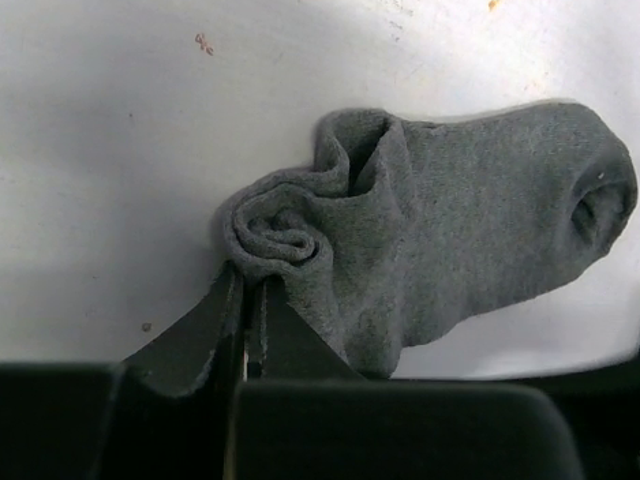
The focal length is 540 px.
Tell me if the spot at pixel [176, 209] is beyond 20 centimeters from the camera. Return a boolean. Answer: False
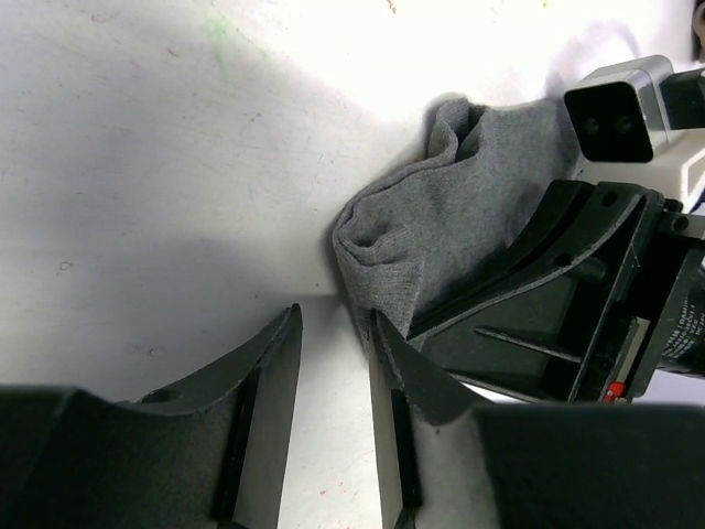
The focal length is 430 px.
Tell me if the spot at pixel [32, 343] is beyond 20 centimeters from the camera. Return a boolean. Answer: False
